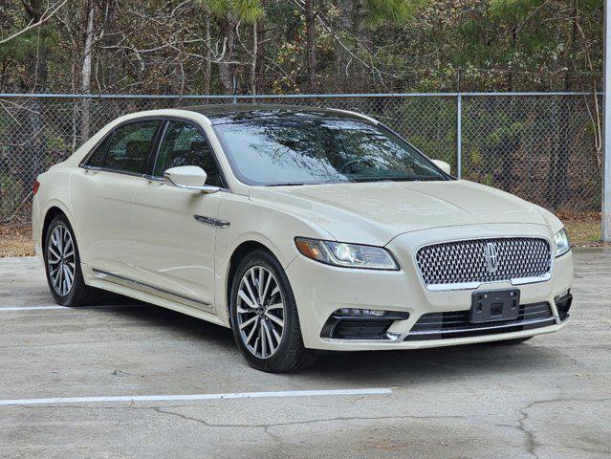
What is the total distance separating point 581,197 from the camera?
1648 centimetres

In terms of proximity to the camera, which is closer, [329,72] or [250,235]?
[250,235]

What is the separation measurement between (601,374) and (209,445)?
8.83 ft

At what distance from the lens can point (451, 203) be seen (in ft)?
22.6

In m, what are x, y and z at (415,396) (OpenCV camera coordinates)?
(0.61, 0.93, 6.18)

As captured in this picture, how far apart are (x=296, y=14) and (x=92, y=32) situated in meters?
6.84

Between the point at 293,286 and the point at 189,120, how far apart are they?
6.78 ft

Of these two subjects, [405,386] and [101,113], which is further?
[101,113]

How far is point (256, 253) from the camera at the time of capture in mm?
6754

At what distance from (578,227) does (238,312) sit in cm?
947

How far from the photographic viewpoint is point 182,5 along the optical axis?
1723 centimetres

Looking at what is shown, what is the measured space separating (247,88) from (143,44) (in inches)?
69.7

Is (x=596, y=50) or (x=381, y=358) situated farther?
(x=596, y=50)

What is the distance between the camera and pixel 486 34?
19.5 metres

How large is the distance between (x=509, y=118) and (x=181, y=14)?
18.7 ft

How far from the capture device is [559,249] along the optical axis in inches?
277

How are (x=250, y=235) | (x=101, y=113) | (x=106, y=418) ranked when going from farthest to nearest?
(x=101, y=113)
(x=250, y=235)
(x=106, y=418)

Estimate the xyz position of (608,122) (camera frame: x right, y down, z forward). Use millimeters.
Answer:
(3654, -1285, 13398)

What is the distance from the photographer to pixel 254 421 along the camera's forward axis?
5.66 metres

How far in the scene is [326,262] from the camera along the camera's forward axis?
247 inches

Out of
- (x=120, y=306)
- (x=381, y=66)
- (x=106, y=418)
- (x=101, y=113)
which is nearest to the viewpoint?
(x=106, y=418)

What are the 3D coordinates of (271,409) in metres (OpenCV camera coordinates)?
(-0.18, 0.95, 5.88)

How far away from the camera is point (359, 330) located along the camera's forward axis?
20.8 ft
